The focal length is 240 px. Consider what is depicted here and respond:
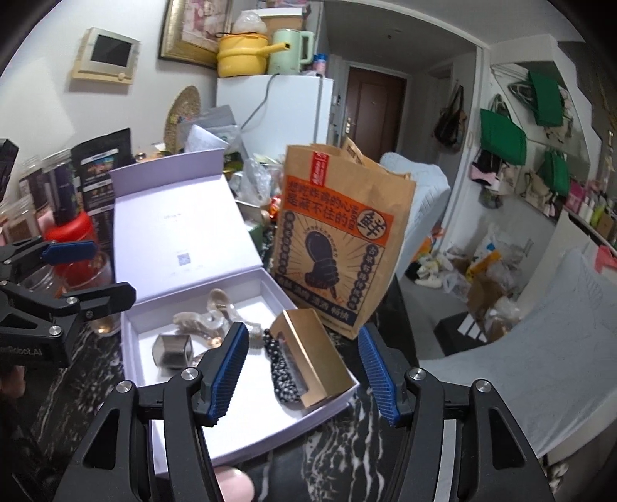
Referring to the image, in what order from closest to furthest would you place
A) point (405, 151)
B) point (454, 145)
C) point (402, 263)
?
1. point (402, 263)
2. point (454, 145)
3. point (405, 151)

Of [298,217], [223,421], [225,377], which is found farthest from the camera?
[298,217]

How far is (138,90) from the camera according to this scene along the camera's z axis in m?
0.457

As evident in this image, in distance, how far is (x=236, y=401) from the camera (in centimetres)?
23.1

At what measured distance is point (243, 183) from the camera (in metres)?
0.473

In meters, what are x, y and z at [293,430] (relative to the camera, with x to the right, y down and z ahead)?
(-0.010, 0.157, 0.184)

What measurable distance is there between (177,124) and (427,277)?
1.819 metres

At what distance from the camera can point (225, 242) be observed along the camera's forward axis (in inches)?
13.78

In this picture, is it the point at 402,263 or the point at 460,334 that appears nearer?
the point at 402,263

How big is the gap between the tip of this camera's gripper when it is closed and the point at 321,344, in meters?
0.112

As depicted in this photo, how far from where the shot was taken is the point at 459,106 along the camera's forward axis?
1.379 meters

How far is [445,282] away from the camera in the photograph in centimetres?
162.1

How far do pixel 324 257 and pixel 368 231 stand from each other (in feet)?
0.239

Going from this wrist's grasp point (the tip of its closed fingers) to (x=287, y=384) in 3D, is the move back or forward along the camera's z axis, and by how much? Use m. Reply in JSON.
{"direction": "forward", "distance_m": 0.092}

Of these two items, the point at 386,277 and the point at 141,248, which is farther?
the point at 141,248

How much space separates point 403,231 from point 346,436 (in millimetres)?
236

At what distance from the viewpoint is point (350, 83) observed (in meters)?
2.792

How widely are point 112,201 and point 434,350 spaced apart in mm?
1504

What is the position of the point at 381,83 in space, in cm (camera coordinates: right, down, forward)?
(118.1, -272.9, 271.3)

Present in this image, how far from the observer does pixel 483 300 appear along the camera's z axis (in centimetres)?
127.0

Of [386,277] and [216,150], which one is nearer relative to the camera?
[386,277]

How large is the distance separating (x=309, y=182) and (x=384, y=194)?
0.090 metres

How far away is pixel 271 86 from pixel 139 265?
0.886m

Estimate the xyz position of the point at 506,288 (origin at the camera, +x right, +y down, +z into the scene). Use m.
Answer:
(1.414, 0.175, 1.209)

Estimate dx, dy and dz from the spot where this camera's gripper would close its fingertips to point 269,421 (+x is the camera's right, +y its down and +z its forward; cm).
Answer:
(-3.8, 13.6, 8.7)

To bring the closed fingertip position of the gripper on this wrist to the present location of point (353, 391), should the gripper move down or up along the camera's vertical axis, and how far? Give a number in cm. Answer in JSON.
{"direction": "down", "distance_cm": 9.4}

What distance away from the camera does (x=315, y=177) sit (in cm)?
25.5
